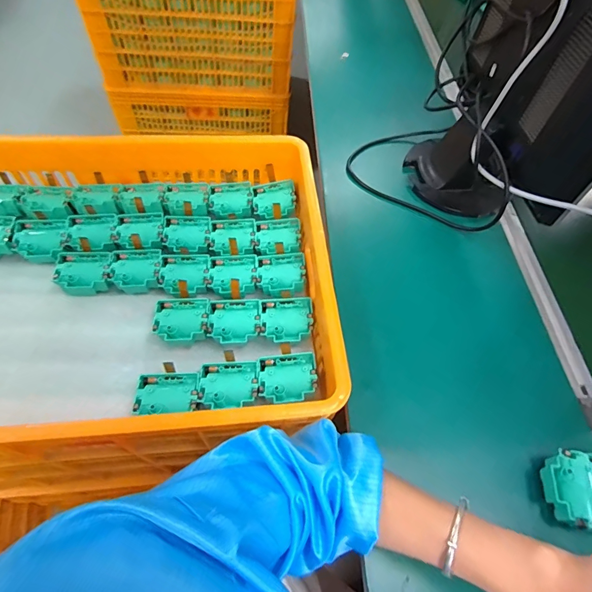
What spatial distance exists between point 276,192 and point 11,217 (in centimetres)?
42.3

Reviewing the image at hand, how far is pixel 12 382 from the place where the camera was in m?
0.478

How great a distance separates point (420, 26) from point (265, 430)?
117.9 centimetres

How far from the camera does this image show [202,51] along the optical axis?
1.270 meters

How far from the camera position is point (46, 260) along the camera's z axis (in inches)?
23.33

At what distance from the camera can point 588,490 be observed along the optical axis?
1.340 feet

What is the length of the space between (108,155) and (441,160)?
567 mm

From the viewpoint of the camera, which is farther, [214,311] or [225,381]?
[214,311]

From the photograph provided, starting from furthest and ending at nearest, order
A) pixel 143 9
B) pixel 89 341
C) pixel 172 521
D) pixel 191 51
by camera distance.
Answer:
pixel 191 51
pixel 143 9
pixel 89 341
pixel 172 521

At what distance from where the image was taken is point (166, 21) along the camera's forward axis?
1181 mm

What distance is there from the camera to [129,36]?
3.959ft

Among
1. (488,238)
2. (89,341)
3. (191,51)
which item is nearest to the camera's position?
(89,341)

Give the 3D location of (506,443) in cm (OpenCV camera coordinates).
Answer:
(26.2, 18.3, 47.6)

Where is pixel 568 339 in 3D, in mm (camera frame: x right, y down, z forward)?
(396, 63, 556)

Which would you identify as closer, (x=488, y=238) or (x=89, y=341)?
(x=89, y=341)

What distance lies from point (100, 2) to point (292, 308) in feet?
3.822

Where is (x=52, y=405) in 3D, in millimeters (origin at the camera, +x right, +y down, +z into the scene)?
(-305, 137, 480)

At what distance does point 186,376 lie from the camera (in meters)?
0.486

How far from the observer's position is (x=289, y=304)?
554 mm

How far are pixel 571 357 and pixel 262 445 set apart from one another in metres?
0.462

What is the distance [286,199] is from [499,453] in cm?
48.3

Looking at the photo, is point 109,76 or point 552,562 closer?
point 552,562

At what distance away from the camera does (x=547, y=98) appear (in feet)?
1.588
